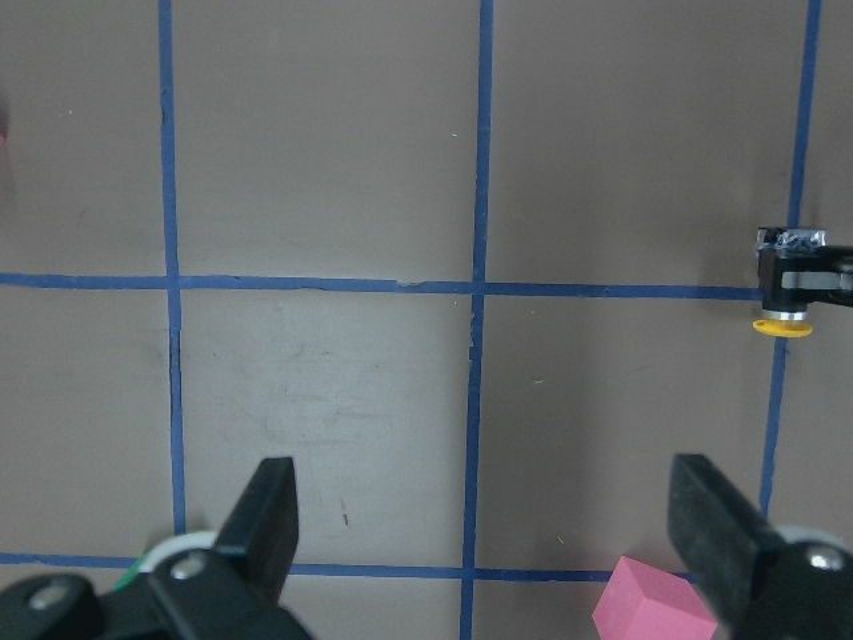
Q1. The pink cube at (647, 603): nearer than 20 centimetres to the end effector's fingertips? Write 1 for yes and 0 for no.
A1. 0

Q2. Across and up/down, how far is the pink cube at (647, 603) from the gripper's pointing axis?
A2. right: 13.4 centimetres and down: 22.3 centimetres

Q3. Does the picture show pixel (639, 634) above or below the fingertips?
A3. below

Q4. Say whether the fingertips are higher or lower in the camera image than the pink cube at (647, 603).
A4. higher

